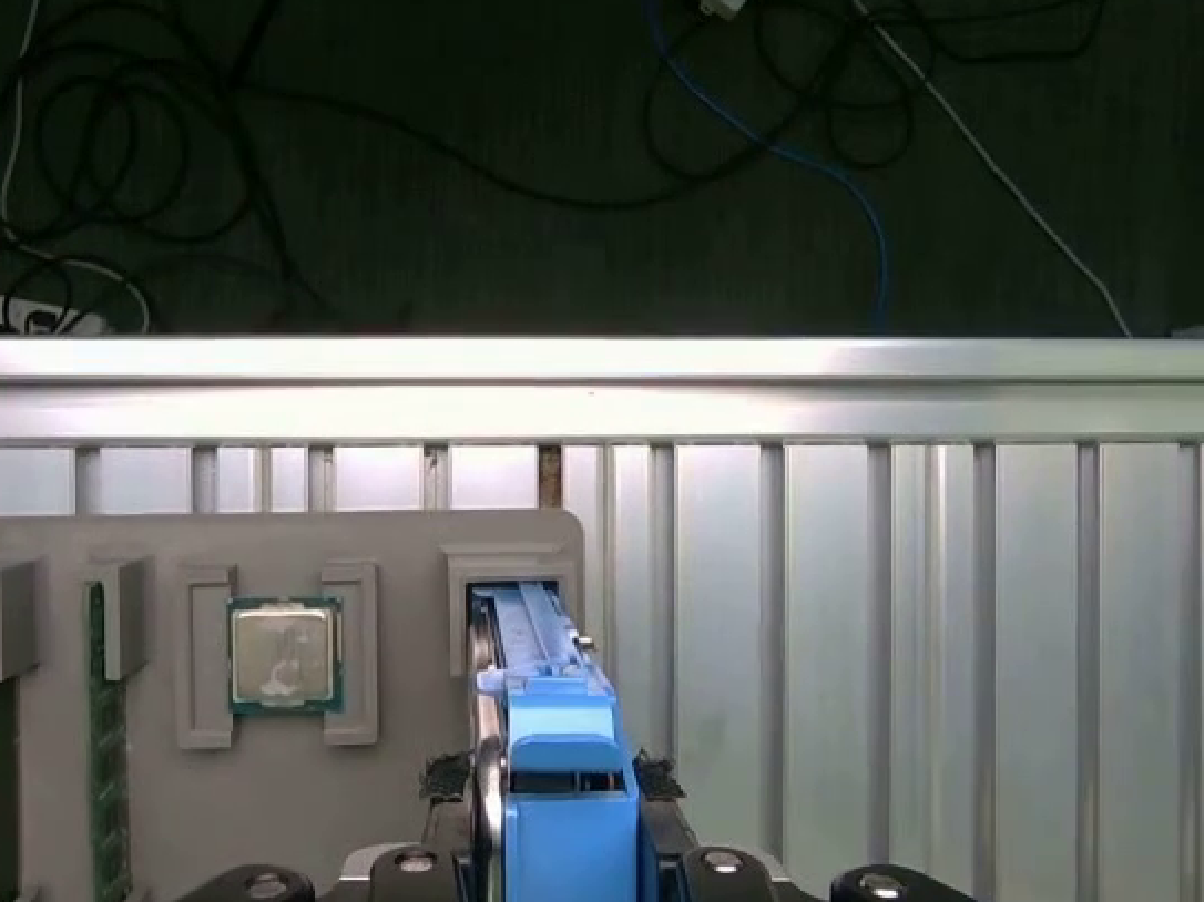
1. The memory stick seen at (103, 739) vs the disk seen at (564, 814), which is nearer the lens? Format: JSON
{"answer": "disk"}
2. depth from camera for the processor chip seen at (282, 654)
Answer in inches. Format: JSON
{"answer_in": 11.0}
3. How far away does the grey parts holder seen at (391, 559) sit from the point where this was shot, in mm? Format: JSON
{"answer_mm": 294}
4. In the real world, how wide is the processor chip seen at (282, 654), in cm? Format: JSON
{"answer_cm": 3.4}
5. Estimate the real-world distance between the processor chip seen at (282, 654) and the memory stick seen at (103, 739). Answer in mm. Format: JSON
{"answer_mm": 60}
